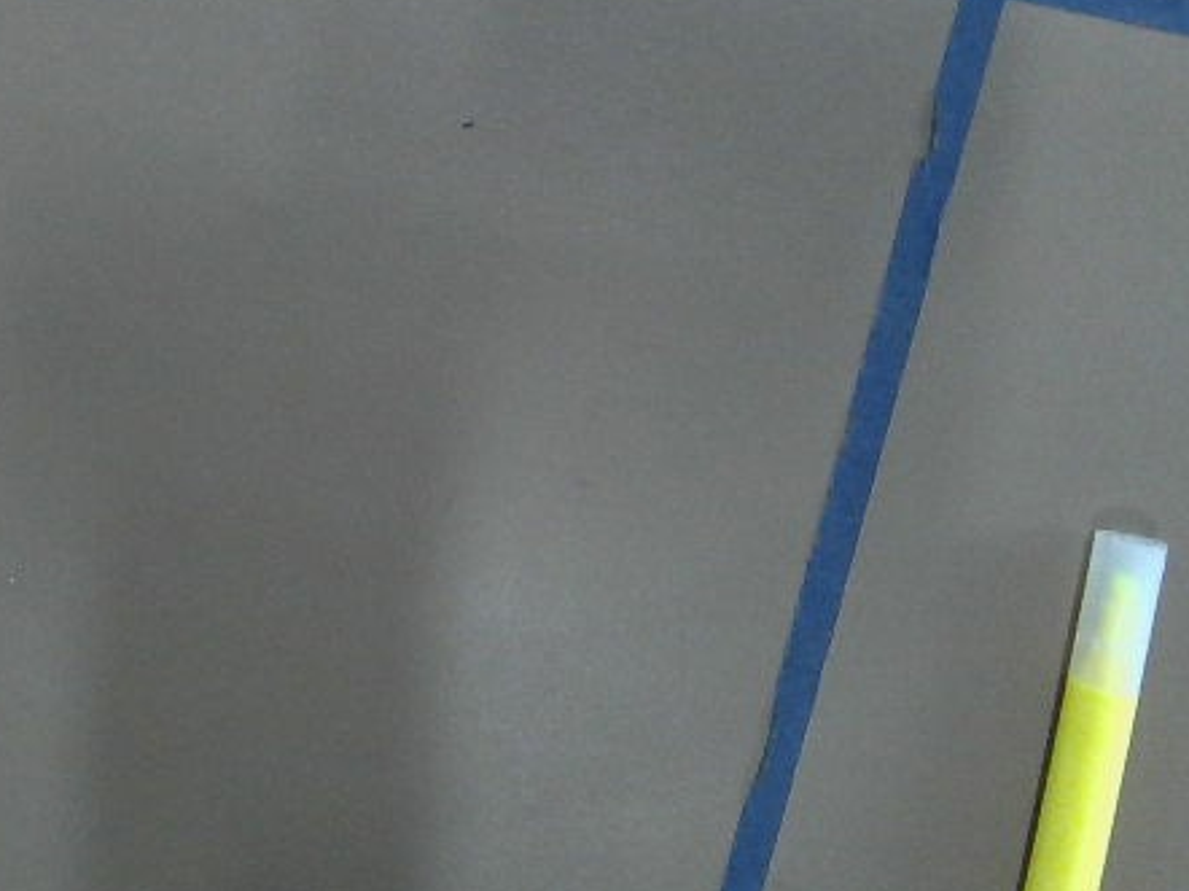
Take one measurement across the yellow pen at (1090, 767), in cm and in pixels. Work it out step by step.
Real span ≈ 1.6 cm
Opposite edges: (1051, 759), (1122, 774)
Span in the image = √((1122 − 1051)² + (774 − 759)²) = 73 px
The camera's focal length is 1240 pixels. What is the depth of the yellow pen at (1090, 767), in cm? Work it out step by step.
Distance = focal length × real span ÷ span in the image = 1240 × 1.6 ÷ 73 = 27.2 cm
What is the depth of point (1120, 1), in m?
0.286
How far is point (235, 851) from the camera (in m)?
0.319
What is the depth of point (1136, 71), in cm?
28.7
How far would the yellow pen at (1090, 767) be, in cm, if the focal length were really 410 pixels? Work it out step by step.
Distance = focal length × real span ÷ span in the image = 410 × 1.6 ÷ 73 = 9.0 cm
